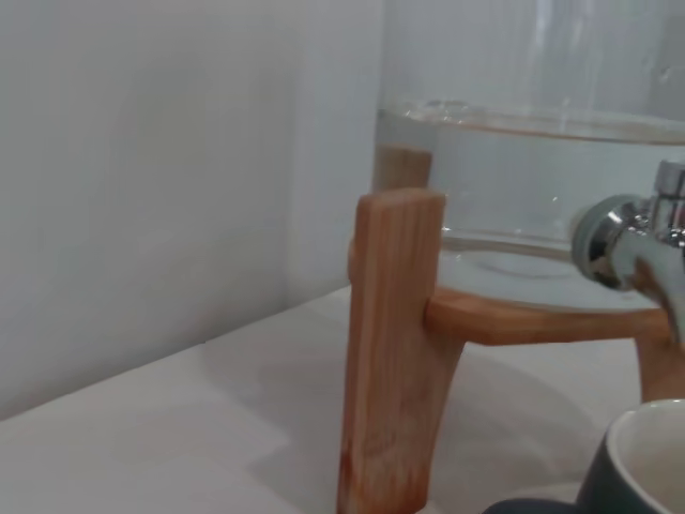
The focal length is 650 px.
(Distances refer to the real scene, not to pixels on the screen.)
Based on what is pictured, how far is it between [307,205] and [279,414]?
0.184 m

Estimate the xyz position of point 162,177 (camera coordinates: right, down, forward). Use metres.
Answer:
(-0.099, -0.047, 0.373)

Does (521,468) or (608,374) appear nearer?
(521,468)

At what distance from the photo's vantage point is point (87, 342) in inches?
14.46

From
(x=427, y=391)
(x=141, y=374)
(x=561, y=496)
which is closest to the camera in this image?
(x=427, y=391)

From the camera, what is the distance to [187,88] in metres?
0.369

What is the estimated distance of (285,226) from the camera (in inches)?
18.58

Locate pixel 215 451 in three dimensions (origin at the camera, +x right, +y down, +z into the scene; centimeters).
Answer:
(-5.8, 9.3, 31.7)

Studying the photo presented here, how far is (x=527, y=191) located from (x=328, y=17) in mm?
263

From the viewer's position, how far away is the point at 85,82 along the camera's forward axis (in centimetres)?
32.0

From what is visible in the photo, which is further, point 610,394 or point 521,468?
point 610,394

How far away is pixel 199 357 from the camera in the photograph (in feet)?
1.325

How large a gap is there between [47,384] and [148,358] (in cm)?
6.4

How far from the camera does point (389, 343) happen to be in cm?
22.8

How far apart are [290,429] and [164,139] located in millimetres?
174

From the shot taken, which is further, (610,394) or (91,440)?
(610,394)

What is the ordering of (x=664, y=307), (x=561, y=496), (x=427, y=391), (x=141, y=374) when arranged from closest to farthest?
(x=664, y=307) < (x=427, y=391) < (x=561, y=496) < (x=141, y=374)

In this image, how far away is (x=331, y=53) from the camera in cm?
45.5

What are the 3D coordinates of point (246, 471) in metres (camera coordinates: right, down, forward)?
(-0.041, 0.098, 0.304)

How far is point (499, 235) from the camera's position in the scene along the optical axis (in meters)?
0.239

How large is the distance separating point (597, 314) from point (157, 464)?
204 millimetres

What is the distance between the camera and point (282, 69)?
0.422 m

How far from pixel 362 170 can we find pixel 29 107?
278 mm
